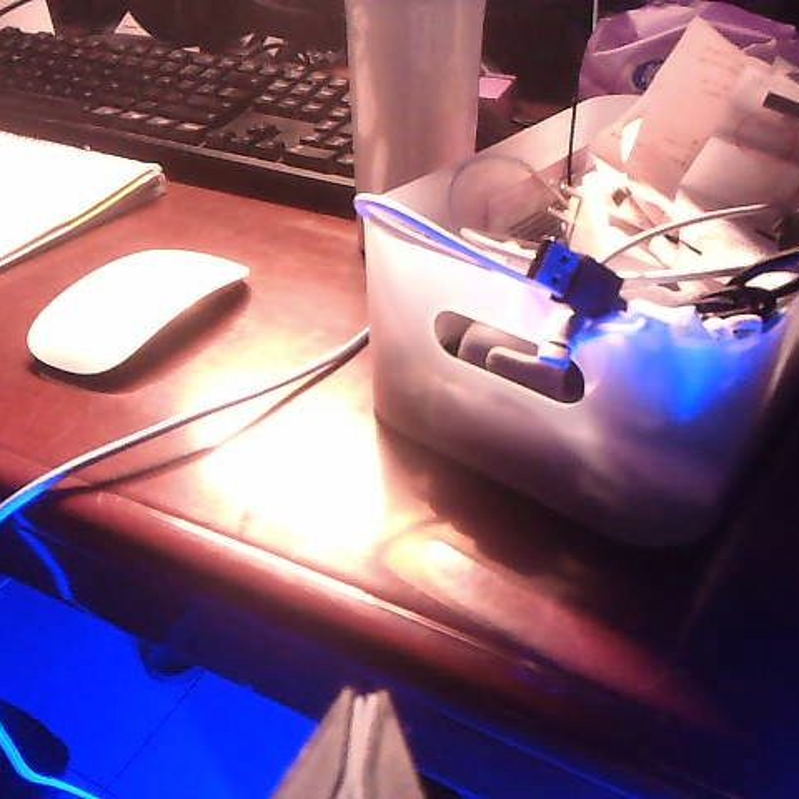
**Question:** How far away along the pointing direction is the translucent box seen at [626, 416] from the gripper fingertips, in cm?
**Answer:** 13.8 centimetres

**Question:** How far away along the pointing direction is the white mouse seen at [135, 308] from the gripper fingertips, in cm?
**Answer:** 27.9 centimetres

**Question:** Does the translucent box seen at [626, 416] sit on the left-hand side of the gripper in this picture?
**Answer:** No

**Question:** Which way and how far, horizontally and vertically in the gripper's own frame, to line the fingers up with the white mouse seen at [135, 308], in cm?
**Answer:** Left 14.1 centimetres and down 6.0 centimetres

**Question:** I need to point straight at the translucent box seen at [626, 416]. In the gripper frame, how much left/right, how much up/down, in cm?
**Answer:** Right 6.6 centimetres and down 3.8 centimetres

